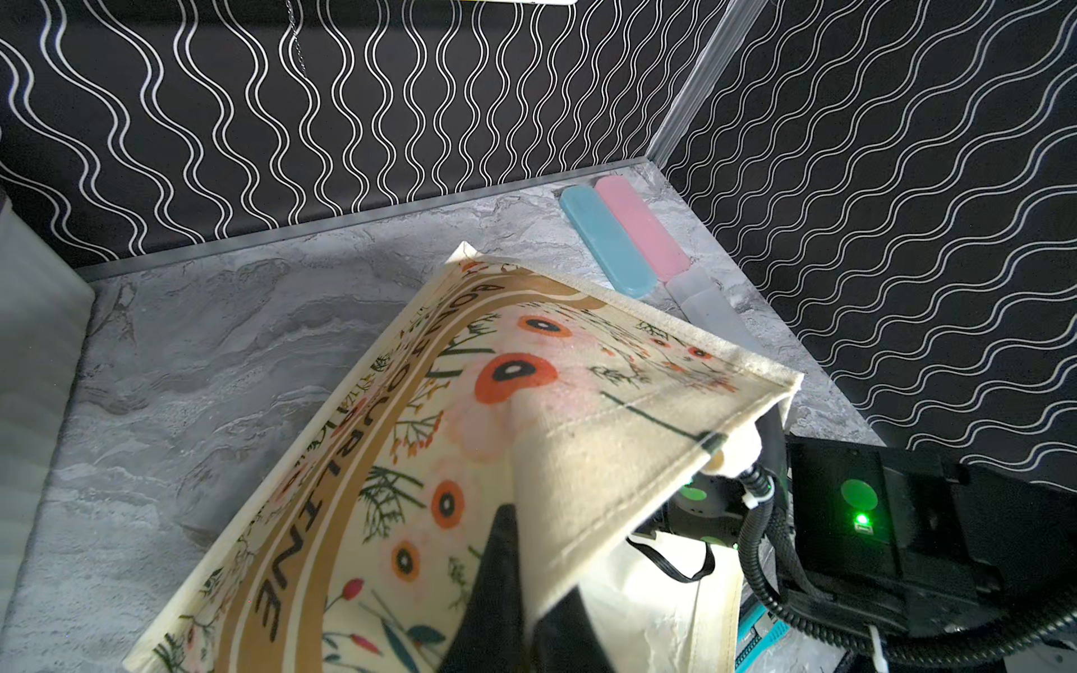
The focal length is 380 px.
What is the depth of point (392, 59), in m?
0.422
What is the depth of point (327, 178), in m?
0.491
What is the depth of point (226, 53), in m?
0.348
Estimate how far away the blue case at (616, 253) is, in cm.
63.3
